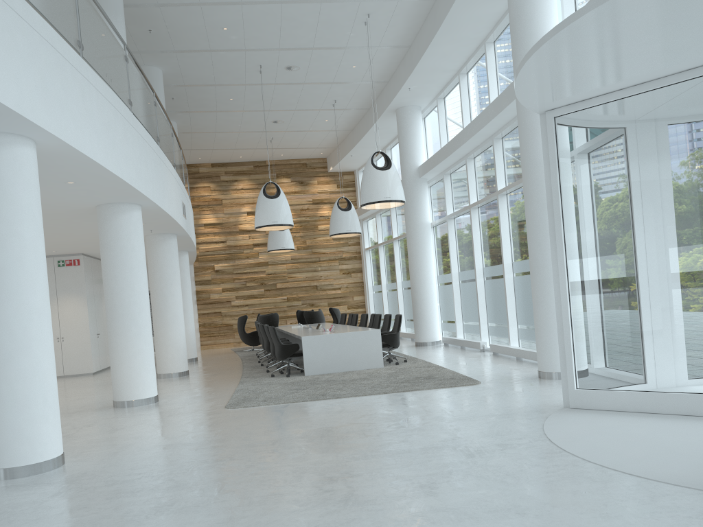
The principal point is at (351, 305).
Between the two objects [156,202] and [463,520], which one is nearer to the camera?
[463,520]

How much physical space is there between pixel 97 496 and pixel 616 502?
3681 millimetres

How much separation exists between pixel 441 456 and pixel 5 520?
10.6ft

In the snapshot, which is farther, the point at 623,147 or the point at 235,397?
the point at 235,397

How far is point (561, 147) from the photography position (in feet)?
20.7

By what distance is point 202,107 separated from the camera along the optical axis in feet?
52.3

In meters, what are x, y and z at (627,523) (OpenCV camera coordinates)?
(1.49, 1.18, 3.29)

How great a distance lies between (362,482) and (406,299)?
14999 millimetres

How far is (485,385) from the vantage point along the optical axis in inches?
329

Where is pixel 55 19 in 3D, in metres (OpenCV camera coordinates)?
(-2.94, -2.85, 6.06)

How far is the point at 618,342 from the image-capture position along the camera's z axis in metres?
6.04

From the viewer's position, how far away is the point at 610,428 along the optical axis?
5.39m

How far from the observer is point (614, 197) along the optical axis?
5.97 metres

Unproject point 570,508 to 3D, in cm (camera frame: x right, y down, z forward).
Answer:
(129, 119, 359)

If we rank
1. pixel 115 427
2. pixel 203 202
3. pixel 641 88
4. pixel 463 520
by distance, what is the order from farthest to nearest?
pixel 203 202 → pixel 115 427 → pixel 641 88 → pixel 463 520

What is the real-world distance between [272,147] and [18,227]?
51.5 feet

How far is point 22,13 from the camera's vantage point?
5250 mm

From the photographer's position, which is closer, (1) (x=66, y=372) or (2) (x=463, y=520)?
(2) (x=463, y=520)

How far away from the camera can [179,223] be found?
469 inches

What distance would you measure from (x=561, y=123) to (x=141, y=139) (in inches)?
232

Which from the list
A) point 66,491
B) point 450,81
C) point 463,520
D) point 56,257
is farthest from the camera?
point 56,257

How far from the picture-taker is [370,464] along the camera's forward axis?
16.1 ft

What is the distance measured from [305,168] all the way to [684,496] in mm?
20257
